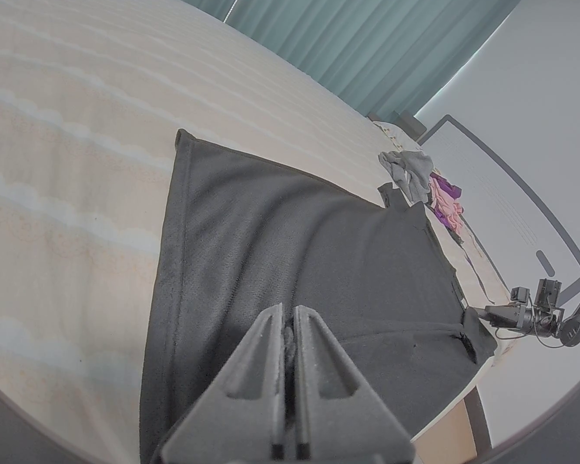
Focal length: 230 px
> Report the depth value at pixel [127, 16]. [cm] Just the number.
28.3
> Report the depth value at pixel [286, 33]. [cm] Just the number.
113.2
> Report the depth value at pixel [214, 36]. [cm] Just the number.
53.2
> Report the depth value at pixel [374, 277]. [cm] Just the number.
26.6
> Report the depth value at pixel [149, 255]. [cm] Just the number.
13.1
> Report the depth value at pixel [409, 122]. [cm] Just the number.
162.3
